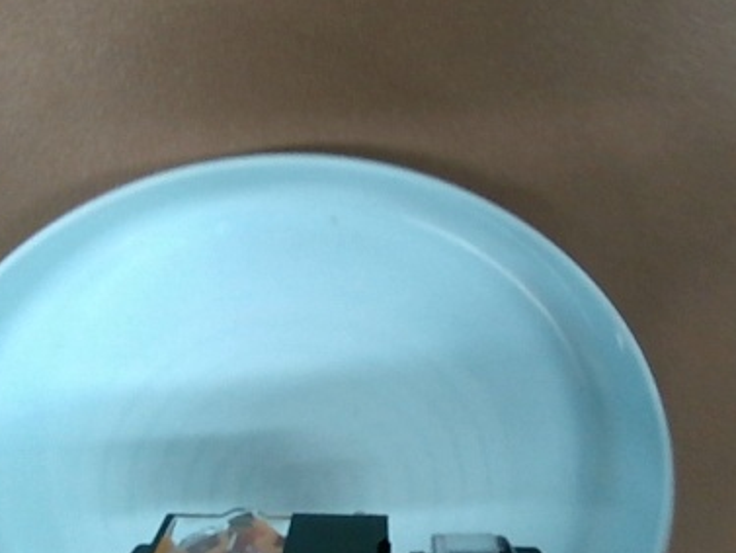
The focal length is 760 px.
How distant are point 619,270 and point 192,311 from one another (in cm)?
10.4

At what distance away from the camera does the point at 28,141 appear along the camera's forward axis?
169mm

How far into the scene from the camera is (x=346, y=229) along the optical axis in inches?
6.73

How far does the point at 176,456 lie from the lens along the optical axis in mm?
185

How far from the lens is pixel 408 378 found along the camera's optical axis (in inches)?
7.24

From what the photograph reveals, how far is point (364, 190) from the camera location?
0.17m

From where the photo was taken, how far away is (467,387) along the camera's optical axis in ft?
0.61

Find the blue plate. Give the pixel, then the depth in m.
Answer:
(282, 331), 0.178 m

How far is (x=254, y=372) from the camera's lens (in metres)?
0.18

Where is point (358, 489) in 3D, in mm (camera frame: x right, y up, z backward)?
(-2, -55, -191)

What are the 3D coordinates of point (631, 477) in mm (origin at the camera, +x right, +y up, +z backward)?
(67, -51, -187)

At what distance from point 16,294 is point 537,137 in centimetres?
12.2

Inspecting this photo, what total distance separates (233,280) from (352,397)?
0.04 m

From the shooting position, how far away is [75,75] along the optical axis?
0.17 m

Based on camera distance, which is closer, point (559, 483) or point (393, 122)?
point (393, 122)

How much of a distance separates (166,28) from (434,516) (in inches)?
5.27
